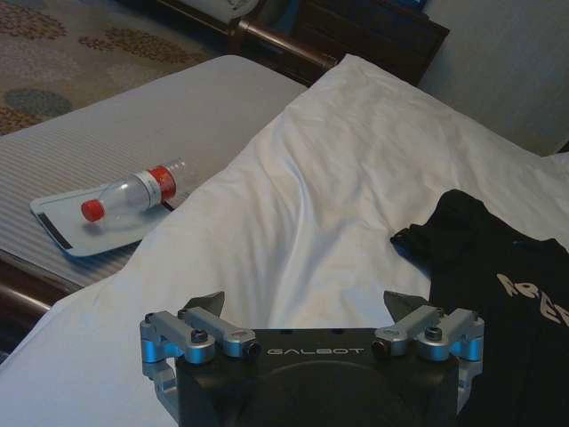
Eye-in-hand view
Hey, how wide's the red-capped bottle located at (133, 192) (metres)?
0.059 m.
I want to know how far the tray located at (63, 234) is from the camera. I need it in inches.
19.9 in.
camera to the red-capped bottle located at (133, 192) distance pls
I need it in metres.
0.567 m.
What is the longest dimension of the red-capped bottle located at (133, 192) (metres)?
0.198 m.
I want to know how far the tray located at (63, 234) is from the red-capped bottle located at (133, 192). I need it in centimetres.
11.7 cm.
